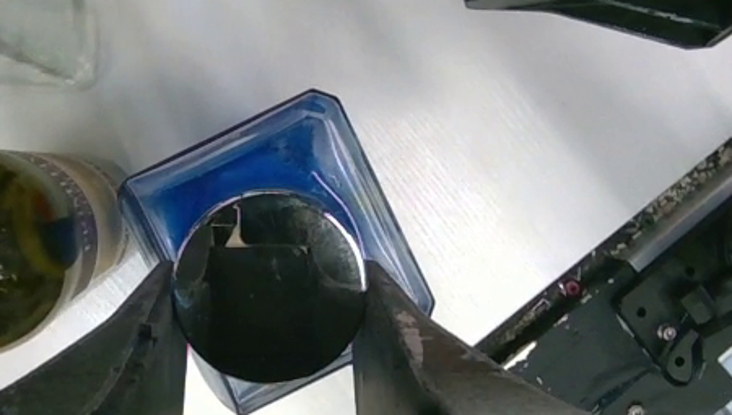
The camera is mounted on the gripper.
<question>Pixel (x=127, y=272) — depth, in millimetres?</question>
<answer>Roughly 412 millimetres.</answer>
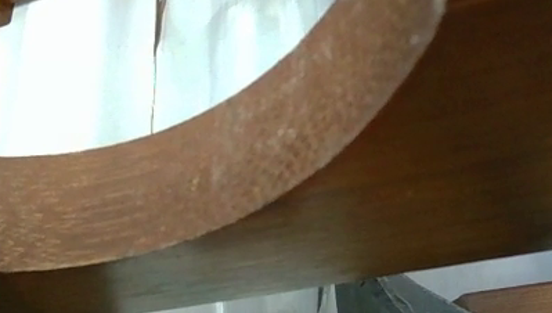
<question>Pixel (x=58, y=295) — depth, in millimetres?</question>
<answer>Roughly 66 millimetres.</answer>
